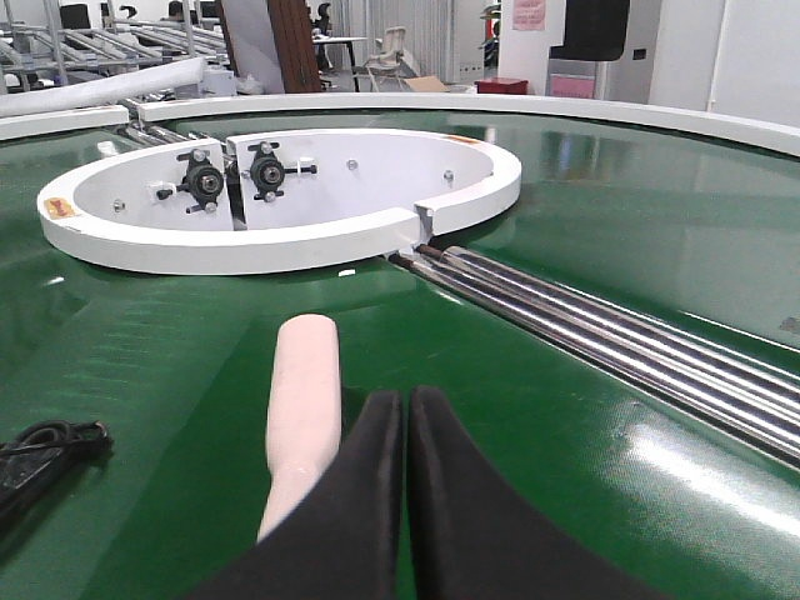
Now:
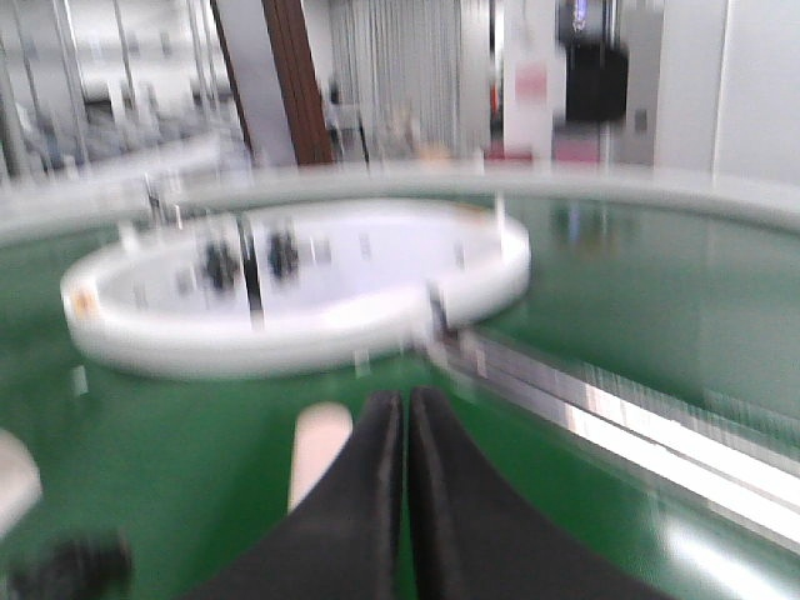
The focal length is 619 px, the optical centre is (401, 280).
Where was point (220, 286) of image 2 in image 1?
[203, 202]
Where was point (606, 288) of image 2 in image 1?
[595, 209]
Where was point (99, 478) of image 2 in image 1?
[77, 369]
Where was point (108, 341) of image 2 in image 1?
[85, 244]
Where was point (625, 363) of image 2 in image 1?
[609, 277]
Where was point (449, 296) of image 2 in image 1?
[436, 212]
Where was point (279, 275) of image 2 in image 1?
[263, 190]
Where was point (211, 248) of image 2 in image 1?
[193, 164]
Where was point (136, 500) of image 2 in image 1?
[115, 390]
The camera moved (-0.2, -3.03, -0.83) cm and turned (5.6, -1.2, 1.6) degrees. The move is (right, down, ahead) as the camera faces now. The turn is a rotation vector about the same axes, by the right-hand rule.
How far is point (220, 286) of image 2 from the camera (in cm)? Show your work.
Match in image 1: (203, 202)
Lens distortion: small
Corrected for the turn = (203, 202) rotated by (-5.6, 1.2, -1.6) degrees = (217, 268)
Parallax in y = 268 − 286 = -18 px
Pixels from centre = 268 − 280 = -12 px
Depth = (focal length × move down − pixels from centre × move ahead) / parallax = (619 × (-3.03) − (-12) × (-0.83)) / (-18) = (-1875.57 − 9.96) / (-18) = -1885.53 / (-18) = 104.8 cm
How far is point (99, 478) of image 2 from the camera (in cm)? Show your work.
Match in image 1: (77, 369)
Lens distortion: small
Corrected for the turn = (77, 369) rotated by (-5.6, 1.2, -1.6) degrees = (91, 440)
Parallax in y = 440 − 478 = -38 px
Pixels from centre = 440 − 280 = 160 px
Depth = (focal length × move down − pixels from centre × move ahead) / parallax = (619 × (-3.03) − 160 × (-0.83)) / (-38) = (-1875.57 − (-132.8)) / (-38) = -1742.77 / (-38) = 45.9 cm
